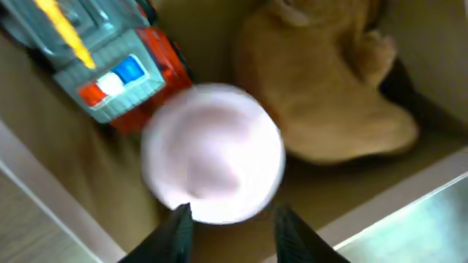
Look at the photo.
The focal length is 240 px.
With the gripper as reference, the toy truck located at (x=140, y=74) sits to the left.
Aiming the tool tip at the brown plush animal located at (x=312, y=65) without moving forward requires two inches right and two inches up.
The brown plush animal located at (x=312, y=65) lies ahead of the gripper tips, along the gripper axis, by two inches.
